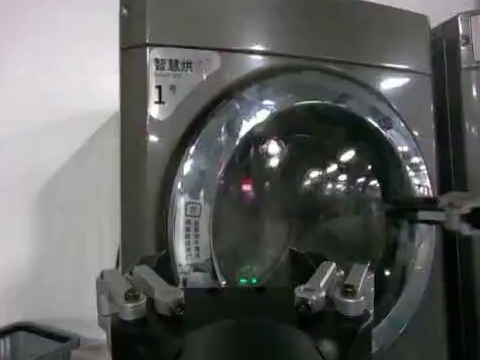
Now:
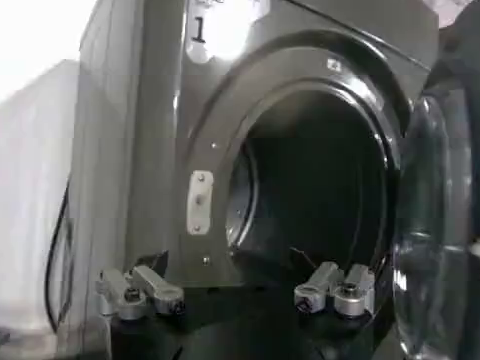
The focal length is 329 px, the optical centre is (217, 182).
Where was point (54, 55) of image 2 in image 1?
[105, 111]
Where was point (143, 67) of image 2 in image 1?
[123, 130]
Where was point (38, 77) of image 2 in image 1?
[95, 131]
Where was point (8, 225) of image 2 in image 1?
[83, 253]
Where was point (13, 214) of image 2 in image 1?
[86, 244]
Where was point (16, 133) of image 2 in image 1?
[82, 179]
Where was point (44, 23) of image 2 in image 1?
[96, 88]
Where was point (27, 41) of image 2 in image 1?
[84, 105]
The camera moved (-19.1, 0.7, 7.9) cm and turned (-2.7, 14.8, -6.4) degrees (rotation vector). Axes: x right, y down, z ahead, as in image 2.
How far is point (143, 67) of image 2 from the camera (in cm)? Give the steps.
In image 1: (123, 130)
Lens distortion: small
Without the rotation = (123, 130) rotated by (2.7, -14.8, 6.4) degrees = (28, 90)
Disparity in x = 28 − 143 = -115 px
Pixels from centre = 28 − 217 = -189 px
Depth = (focal length × move right − pixels from centre × move ahead) ÷ disparity = (329 × (-19.1) − (-189) × 7.9) ÷ (-115) = (-6283.9 − (-1493.1)) ÷ (-115) = -4790.8 ÷ (-115) = 41.7 cm
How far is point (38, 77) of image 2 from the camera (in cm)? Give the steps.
In image 1: (95, 131)
Lens distortion: small
Without the rotation = (95, 131) rotated by (2.7, -14.8, 6.4) degrees = (-7, 86)
Disparity in x = -7 − 38 = -45 px
Pixels from centre = -7 − 217 = -224 px
Depth = (focal length × move right − pixels from centre × move ahead) ÷ disparity = (329 × (-19.1) − (-224) × 7.9) ÷ (-45) = (-6283.9 − (-1769.6)) ÷ (-45) = -4514.3 ÷ (-45) = 100.3 cm
